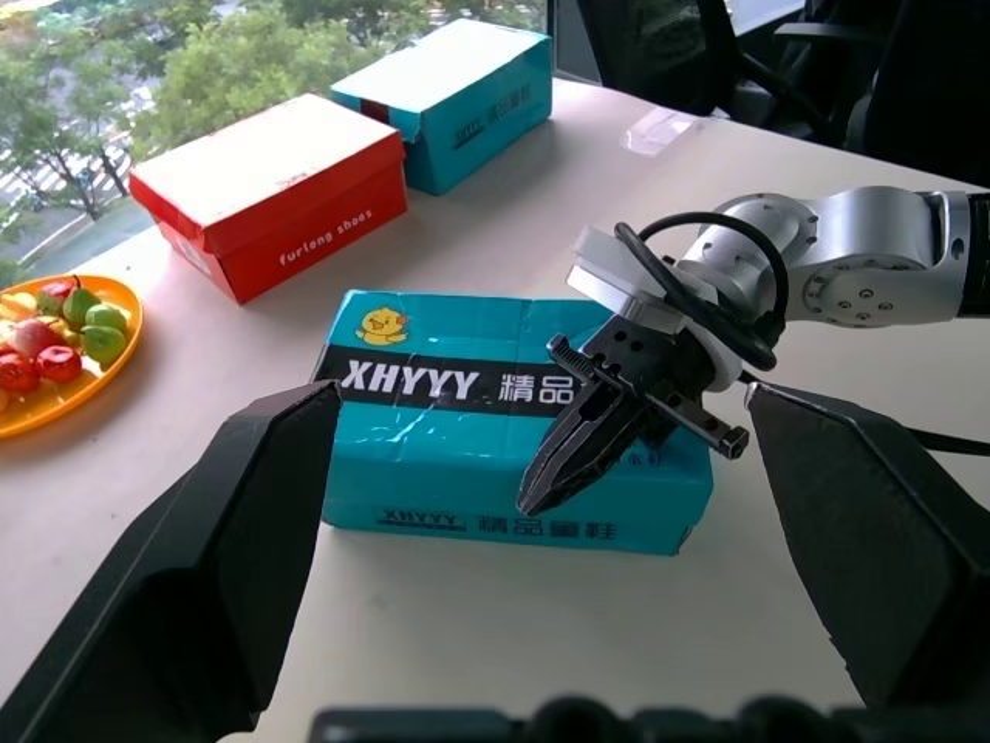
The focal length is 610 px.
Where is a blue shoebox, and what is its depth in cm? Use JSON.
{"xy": [469, 89], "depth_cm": 59.8}
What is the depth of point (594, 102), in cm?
75.8
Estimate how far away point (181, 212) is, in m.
0.498
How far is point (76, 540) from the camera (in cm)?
39.4
